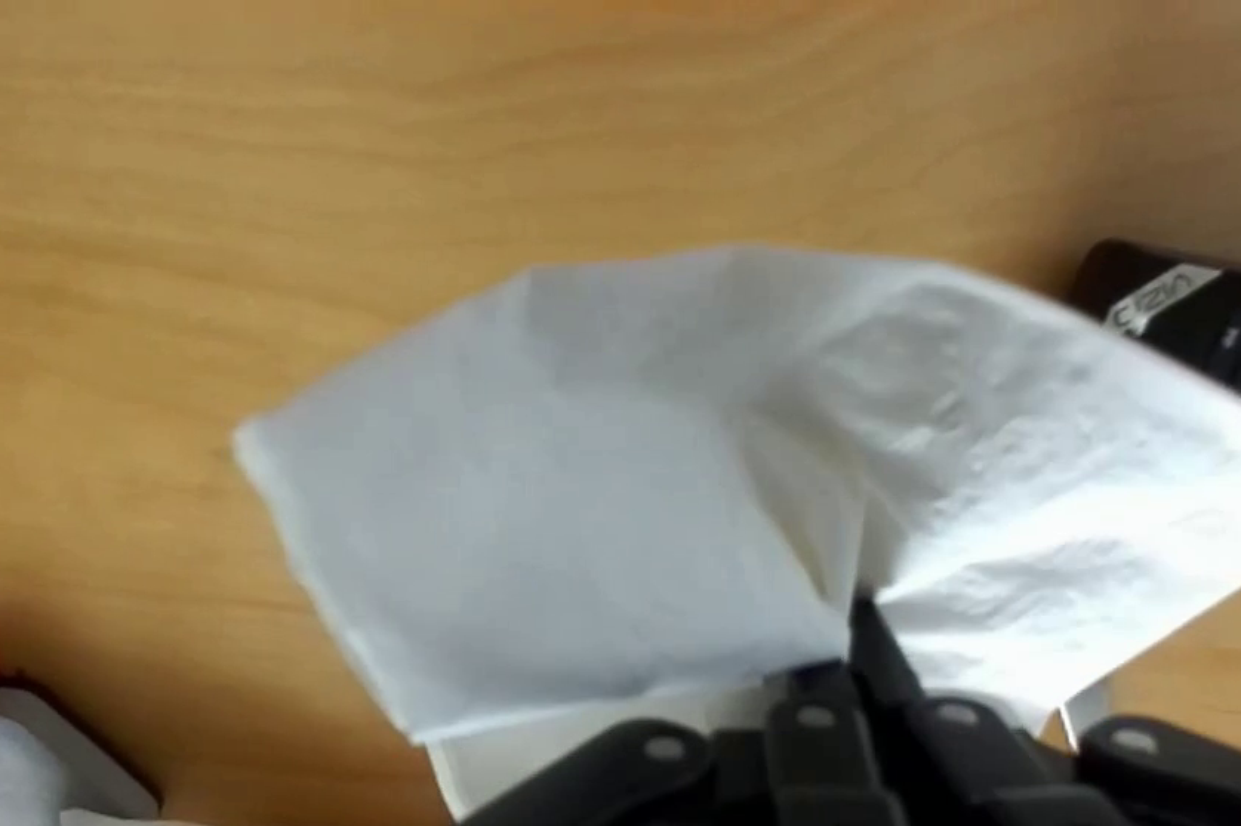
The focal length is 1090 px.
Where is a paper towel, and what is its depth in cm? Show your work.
Location: (695, 441)
Edges: (800, 252), (831, 658)
Apparent size = √((831 - 800)² + (658 - 252)²) = 407 px
Real size ≈ 5.6 cm
Depth = focal length × real size / apparent size = 1090 × 5.6 / 407 = 15.0 cm
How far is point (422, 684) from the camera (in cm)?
16.1
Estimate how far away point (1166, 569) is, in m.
0.160
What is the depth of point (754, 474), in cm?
15.4
